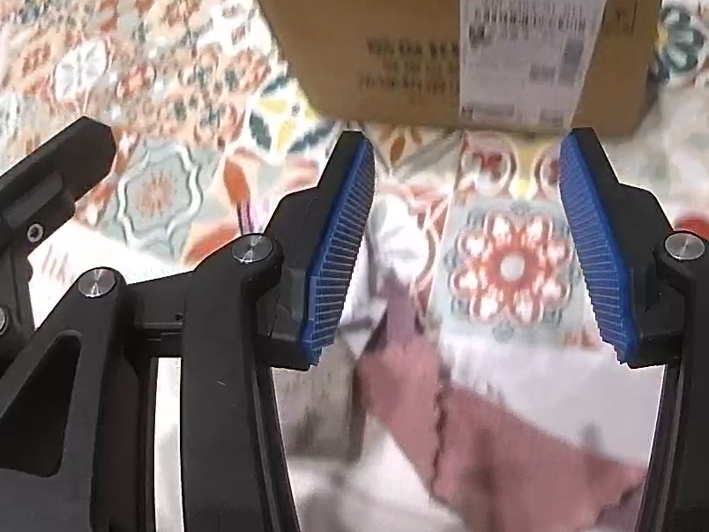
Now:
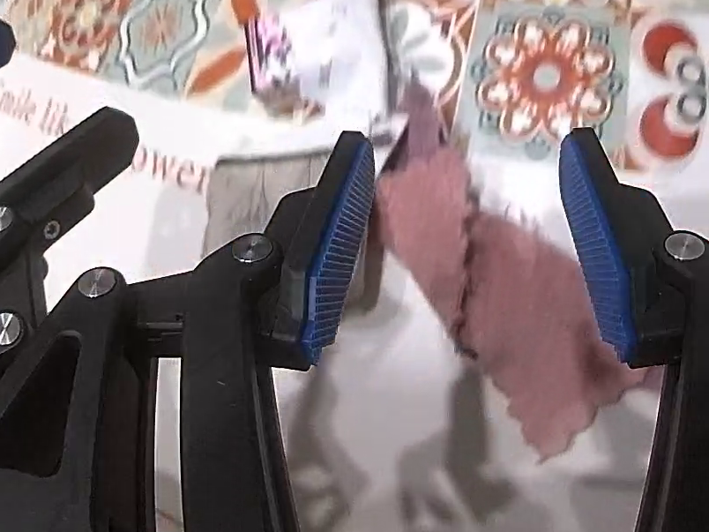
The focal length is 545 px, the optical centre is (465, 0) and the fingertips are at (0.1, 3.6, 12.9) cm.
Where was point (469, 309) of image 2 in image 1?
[441, 466]
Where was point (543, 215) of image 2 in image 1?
[507, 386]
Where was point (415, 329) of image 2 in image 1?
[396, 481]
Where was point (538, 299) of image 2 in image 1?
[501, 458]
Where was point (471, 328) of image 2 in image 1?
[443, 481]
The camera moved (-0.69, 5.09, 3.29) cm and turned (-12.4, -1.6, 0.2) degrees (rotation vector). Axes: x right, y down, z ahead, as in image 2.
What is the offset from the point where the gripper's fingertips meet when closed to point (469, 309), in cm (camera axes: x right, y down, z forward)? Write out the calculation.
In image 1: (441, 466)
Lens distortion: too large to triangulate
Depth by eye ~ 21.5 cm
Right of the camera ~ 0.2 cm
Down from the camera ~ 13.8 cm
Offset = (right, down, depth) - fingertips = (0.2, 13.8, 21.5) - (0.1, 3.6, 12.9) = (0.1, 10.2, 8.6) cm
Between the fingers? no
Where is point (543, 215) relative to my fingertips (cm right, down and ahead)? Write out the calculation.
In image 1: (507, 386)
Lens distortion: too large to triangulate
Depth by eye ~ 25.4 cm
Right of the camera ~ 3.9 cm
Down from the camera ~ 10.7 cm
Offset = (right, down, depth) - fingertips = (3.9, 10.7, 25.4) - (0.1, 3.6, 12.9) = (3.8, 7.1, 12.5) cm
Between the fingers? no
